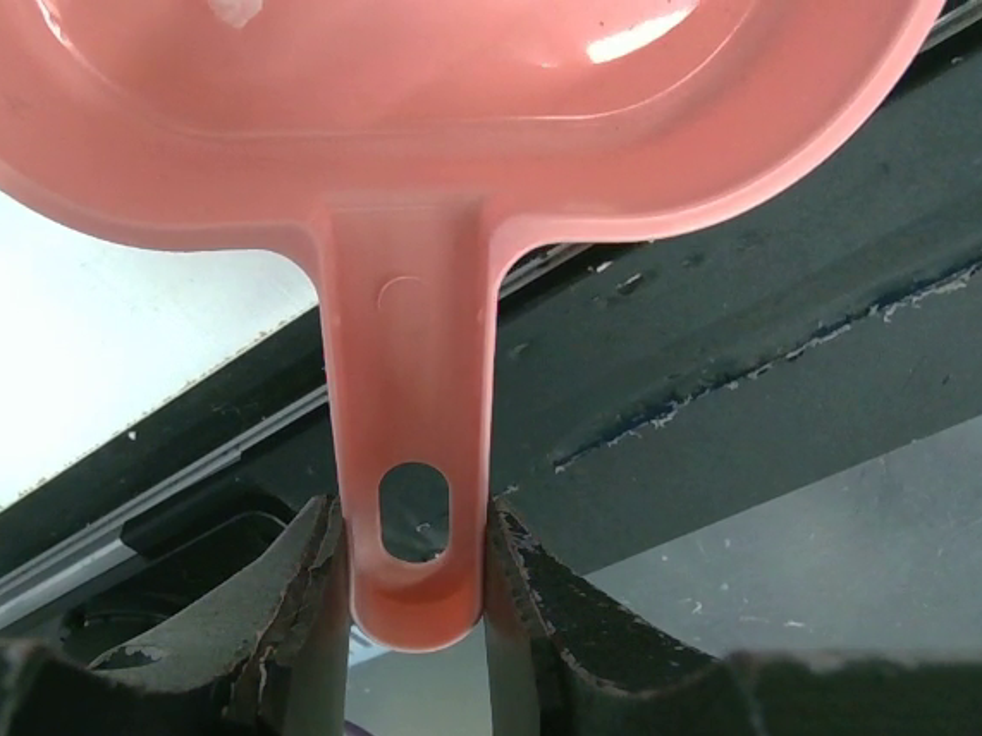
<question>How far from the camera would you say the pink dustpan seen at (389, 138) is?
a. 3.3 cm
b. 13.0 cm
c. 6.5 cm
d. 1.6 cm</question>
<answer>b. 13.0 cm</answer>
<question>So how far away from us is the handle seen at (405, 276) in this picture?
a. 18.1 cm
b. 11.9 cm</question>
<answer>b. 11.9 cm</answer>
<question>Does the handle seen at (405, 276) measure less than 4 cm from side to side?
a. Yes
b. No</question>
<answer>a. Yes</answer>
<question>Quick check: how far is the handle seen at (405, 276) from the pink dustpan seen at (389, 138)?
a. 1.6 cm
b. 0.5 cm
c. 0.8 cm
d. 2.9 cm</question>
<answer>d. 2.9 cm</answer>
